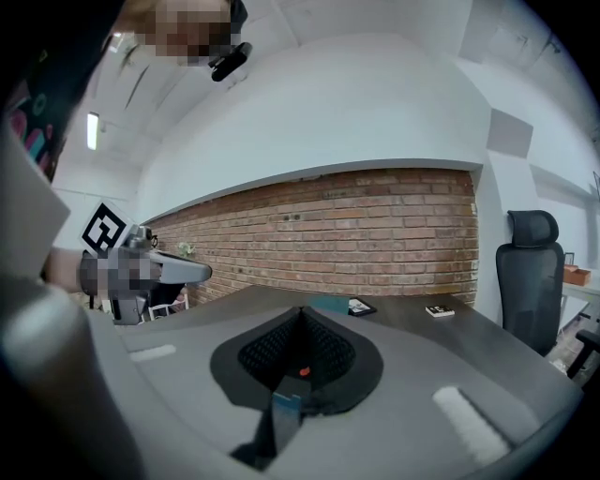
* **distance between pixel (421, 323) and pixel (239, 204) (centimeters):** 122.2
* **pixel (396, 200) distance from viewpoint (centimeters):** 62.8
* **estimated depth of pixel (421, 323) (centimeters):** 34.8
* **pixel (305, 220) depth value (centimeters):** 80.7
